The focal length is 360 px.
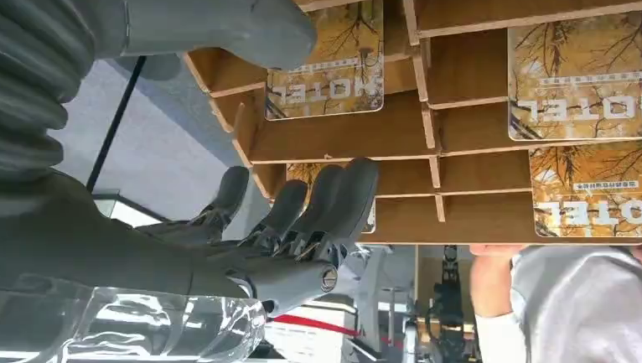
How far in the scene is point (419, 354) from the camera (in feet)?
5.99

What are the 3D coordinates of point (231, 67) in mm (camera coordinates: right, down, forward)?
(-46, -59, 186)

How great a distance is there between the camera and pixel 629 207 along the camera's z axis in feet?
0.52

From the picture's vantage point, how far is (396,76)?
179 millimetres

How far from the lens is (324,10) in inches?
6.25

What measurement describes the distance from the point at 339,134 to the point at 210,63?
0.254 feet

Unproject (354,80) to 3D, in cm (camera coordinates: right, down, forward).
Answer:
(1.4, -4.2, 15.2)

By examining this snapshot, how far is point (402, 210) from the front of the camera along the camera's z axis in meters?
0.22

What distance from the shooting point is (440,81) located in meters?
0.16

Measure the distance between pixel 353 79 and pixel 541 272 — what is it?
2.577ft

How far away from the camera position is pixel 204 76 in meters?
0.18

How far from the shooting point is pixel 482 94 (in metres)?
0.15

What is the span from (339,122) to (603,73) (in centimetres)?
11.4

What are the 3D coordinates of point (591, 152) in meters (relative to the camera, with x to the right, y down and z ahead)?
(0.122, -0.013, 0.166)

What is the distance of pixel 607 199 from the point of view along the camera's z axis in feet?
0.53

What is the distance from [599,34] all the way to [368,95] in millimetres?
88

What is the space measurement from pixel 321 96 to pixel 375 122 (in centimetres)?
4.6

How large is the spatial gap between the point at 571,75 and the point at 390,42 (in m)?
0.07
